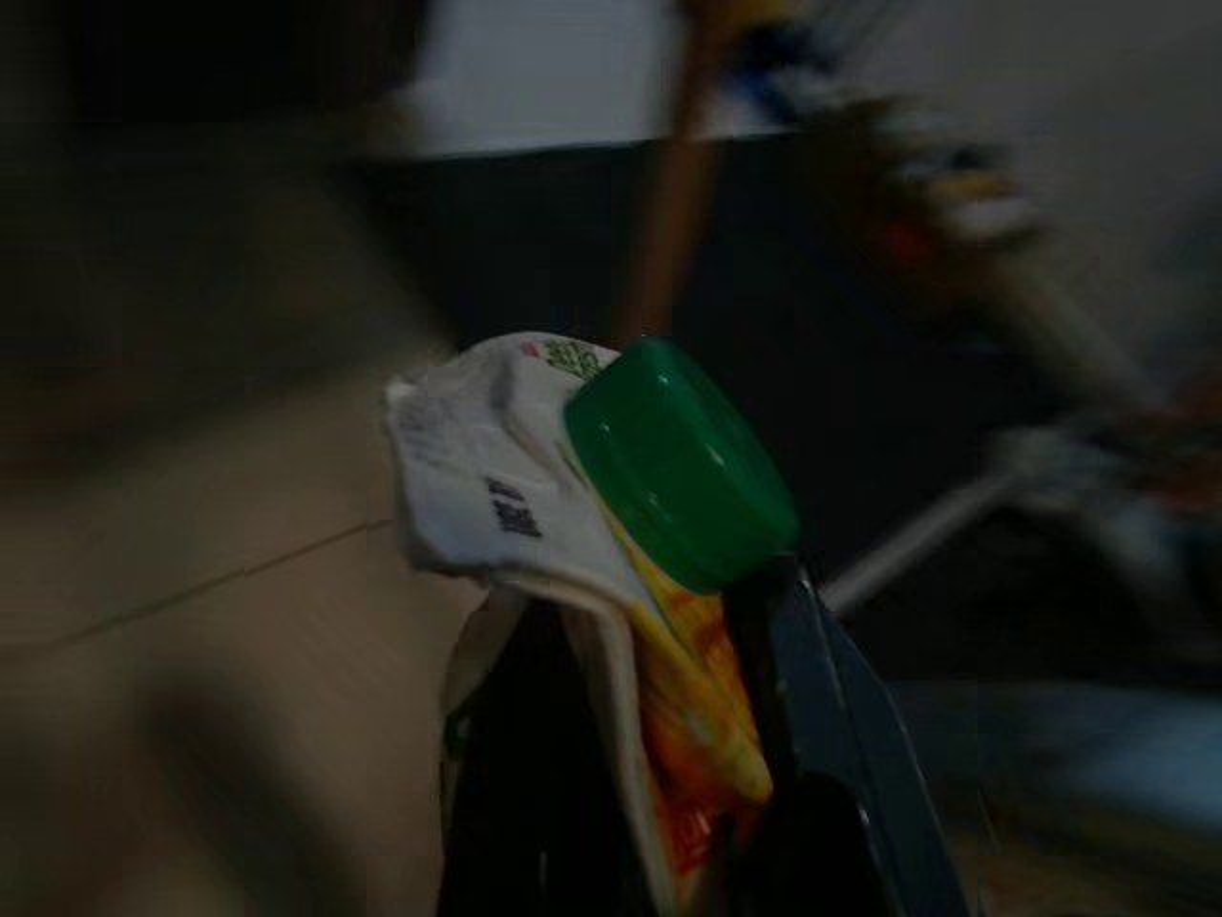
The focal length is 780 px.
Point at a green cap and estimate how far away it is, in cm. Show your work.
Position in the image: (676, 459)
Endpoints: (607, 372), (755, 569)
Size in pixels = √((755 - 607)² + (569 - 372)²) = 246 px
Actual size ≈ 2.4 cm
Distance from the camera = focal length · actual size / size in pixels = 780 · 2.4 / 246 = 7.6 cm
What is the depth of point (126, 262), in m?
0.927
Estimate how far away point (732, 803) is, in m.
0.065
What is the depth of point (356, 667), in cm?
82.9
